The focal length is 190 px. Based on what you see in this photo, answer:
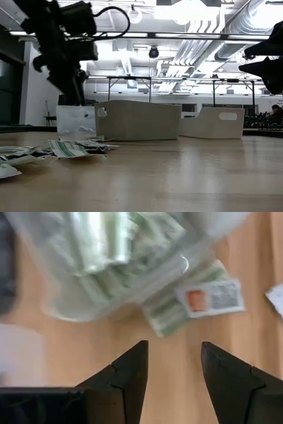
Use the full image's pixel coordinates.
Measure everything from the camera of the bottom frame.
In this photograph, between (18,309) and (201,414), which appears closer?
(201,414)

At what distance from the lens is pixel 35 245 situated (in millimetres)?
189

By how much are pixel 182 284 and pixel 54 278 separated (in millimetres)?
116

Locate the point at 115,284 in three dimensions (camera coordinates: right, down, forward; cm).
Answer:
(-2.4, -3.2, 18.5)

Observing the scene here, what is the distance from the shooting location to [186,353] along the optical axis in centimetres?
17.3

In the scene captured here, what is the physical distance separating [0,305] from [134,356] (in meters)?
0.186

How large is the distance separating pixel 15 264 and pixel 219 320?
0.705 ft

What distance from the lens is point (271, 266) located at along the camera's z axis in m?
0.172

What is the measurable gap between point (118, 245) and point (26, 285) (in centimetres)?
11.6

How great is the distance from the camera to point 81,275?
179 mm

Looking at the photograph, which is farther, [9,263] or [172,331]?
[9,263]

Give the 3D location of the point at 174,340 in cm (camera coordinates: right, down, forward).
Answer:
(3.1, 2.1, 17.7)

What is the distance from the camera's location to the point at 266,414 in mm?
50

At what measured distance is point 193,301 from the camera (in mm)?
177

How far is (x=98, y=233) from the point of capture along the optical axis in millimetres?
151

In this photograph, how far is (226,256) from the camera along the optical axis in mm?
180

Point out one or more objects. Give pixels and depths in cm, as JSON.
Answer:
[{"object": "orange-and-white packet", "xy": [211, 299], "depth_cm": 17.5}]

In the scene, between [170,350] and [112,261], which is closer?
[112,261]
